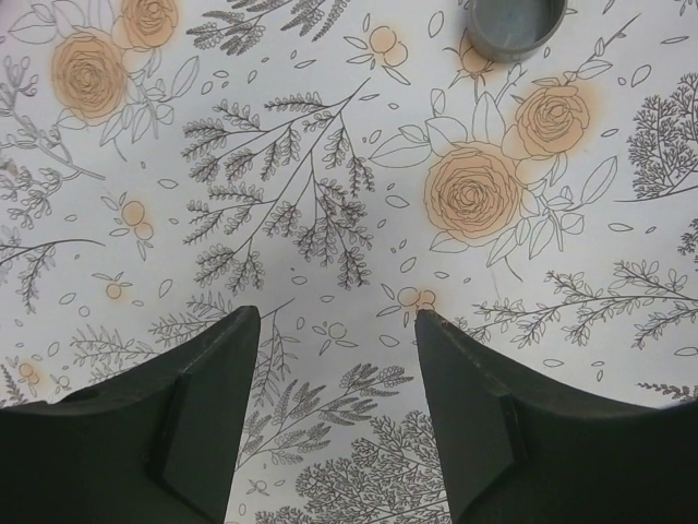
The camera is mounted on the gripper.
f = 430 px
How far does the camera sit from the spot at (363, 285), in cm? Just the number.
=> 19.3
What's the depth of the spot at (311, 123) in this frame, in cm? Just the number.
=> 18.4
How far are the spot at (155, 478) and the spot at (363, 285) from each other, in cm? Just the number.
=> 13.3
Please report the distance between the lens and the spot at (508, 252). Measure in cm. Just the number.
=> 17.9
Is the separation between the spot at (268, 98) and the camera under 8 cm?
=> nope
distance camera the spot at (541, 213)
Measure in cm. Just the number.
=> 17.4
